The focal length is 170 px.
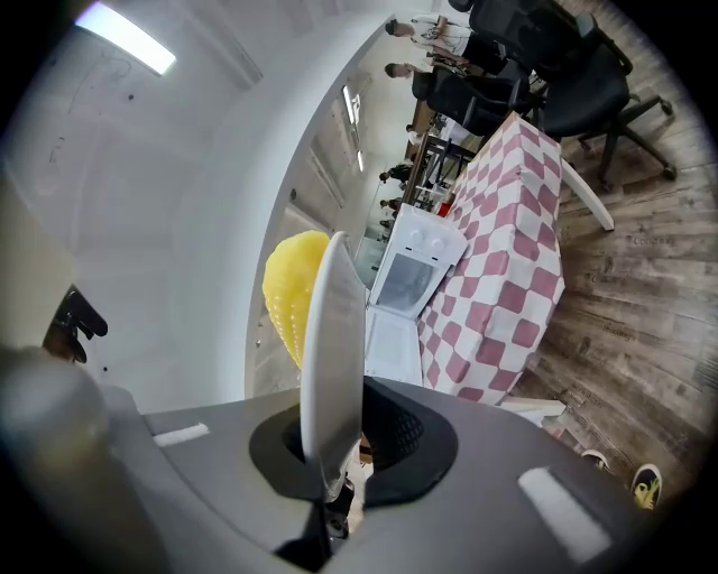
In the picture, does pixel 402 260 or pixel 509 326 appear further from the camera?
pixel 402 260

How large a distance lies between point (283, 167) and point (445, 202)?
1517 millimetres

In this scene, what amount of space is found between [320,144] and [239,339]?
4.294 meters

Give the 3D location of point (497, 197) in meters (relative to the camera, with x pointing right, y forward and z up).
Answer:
(0.408, 0.376, 0.272)

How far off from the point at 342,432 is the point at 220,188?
2392mm

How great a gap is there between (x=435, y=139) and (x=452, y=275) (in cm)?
156.4

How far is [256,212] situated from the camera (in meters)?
1.432

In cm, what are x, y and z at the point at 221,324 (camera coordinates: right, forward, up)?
(-151.7, 154.7, -38.3)

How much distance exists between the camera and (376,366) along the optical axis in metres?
0.514

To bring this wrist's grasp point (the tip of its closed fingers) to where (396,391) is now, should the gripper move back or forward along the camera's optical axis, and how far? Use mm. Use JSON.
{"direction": "back", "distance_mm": 23}

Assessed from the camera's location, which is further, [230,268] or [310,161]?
[310,161]

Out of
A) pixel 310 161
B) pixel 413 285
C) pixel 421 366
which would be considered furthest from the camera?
pixel 310 161

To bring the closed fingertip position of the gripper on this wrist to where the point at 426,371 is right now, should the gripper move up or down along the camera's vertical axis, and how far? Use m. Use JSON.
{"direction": "down", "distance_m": 0.221}

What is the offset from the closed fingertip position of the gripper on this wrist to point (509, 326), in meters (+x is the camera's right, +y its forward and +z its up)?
(0.376, 0.219, -0.037)

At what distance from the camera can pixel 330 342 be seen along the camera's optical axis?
0.227ft

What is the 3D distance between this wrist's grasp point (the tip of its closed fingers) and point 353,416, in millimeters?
31

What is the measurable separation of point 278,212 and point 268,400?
6.027 feet

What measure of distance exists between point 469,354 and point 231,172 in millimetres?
2490

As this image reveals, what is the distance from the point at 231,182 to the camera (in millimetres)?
1412

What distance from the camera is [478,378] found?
13.63 inches

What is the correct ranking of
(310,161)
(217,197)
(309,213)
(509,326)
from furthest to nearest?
(309,213) > (310,161) > (217,197) > (509,326)

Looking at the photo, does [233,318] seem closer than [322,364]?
No

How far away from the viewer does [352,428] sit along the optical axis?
80mm

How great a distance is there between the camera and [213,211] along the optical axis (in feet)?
4.712

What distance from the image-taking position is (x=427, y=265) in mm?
614

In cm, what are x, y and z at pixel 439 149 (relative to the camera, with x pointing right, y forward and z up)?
(79.8, 129.4, 139.6)

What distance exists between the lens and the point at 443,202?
79.2 centimetres
